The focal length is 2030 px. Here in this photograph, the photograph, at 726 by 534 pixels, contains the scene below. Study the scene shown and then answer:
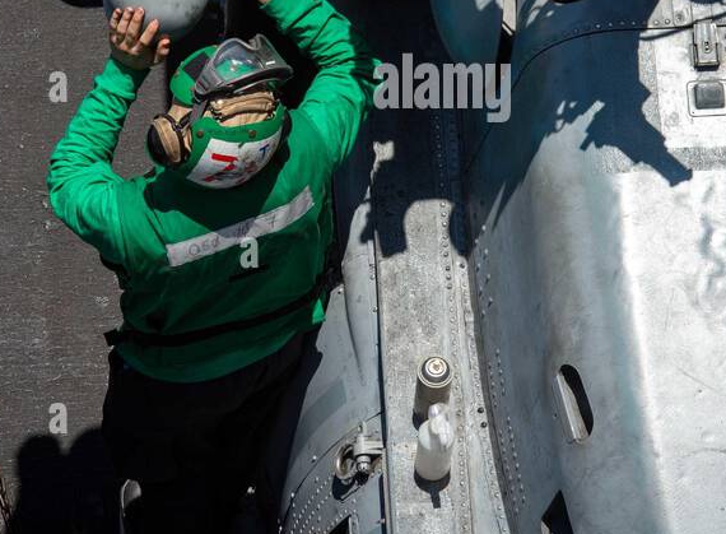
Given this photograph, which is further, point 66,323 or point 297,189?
point 66,323

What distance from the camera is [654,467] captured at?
6580 mm

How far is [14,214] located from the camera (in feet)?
30.9

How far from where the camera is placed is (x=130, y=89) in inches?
292

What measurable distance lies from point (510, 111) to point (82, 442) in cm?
291

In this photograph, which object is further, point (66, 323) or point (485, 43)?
point (66, 323)

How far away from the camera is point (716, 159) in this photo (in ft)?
22.3

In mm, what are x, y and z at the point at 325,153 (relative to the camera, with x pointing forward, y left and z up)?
(7117, 132, 397)

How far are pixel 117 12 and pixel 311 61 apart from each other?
3.48 feet

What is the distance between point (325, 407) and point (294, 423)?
0.81ft

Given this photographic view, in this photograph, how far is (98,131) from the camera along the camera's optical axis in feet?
24.0

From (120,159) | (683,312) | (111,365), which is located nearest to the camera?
(683,312)

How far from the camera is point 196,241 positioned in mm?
7003

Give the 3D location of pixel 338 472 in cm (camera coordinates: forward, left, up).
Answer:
(766, 9, -76)

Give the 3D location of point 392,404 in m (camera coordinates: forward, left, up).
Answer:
(7.61, -0.11, -0.51)

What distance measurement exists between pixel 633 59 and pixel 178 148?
1.58 meters

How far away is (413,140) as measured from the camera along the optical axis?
26.3 feet

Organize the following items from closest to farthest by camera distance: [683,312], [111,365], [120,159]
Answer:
[683,312]
[111,365]
[120,159]

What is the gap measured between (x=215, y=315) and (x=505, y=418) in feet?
3.66

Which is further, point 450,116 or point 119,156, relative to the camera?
point 119,156

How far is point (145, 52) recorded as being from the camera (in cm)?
743

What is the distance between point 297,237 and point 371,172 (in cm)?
84

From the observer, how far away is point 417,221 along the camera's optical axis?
25.9 ft
